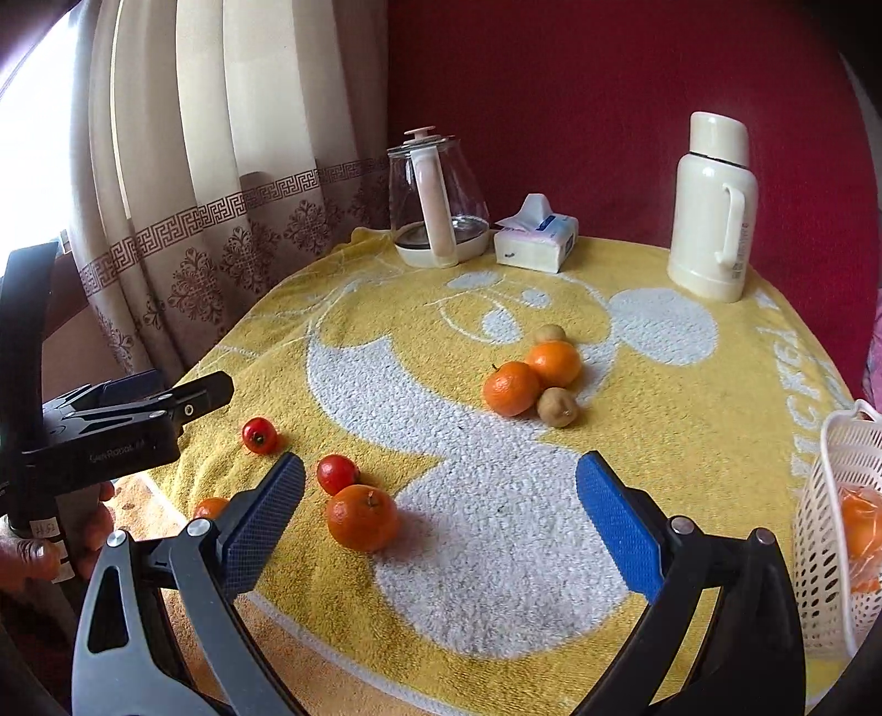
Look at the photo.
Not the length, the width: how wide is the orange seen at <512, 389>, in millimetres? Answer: 35 millimetres
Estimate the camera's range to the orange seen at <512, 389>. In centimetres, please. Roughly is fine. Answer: 22 centimetres
